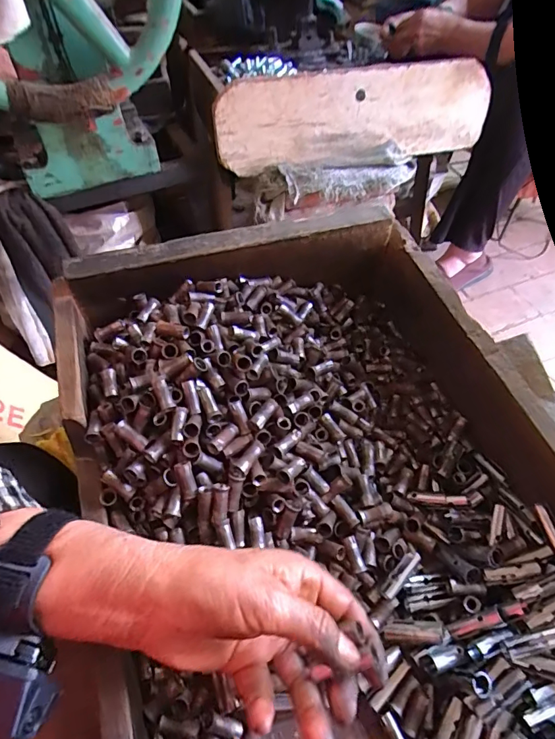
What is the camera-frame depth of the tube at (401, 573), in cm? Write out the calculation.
Opposite edges: (417, 552), (383, 598)
Actual size across the line of sight ≈ 4.1 cm
Apparent size = √((417 - 383)² + (598 - 552)²) = 57 px
Focal length ≈ 460 px
Depth = focal length × actual size / apparent size = 460 × 4.1 / 57 = 33.1 cm
